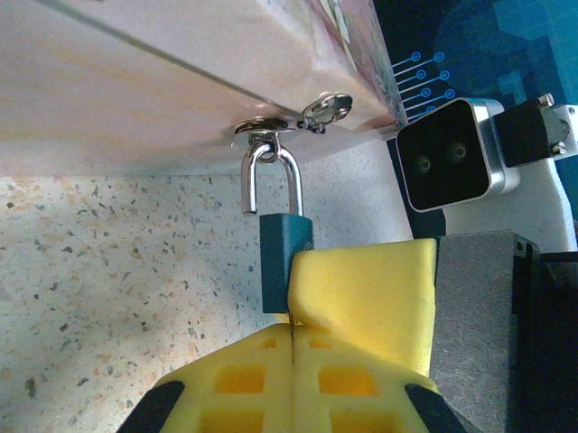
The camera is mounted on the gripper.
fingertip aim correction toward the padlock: 0.00 m to the left / 0.03 m up
